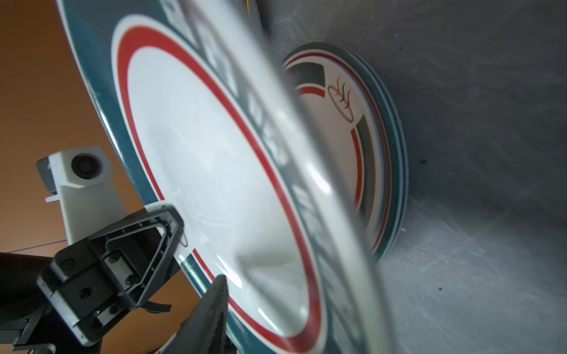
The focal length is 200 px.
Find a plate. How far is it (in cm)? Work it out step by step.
Position in the image: (341, 90)
Edges: (318, 42), (402, 219)
Apparent span = sqrt((402 - 318)^2 + (219 - 42)^2) = 196 px
Physical span: about 12.7 cm
Distance from the camera = focal length * physical span / apparent span = 200 * 12.7 / 196 = 13.0 cm
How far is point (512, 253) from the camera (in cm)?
9.6
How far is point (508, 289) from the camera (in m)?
0.098
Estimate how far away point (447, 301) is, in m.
0.122
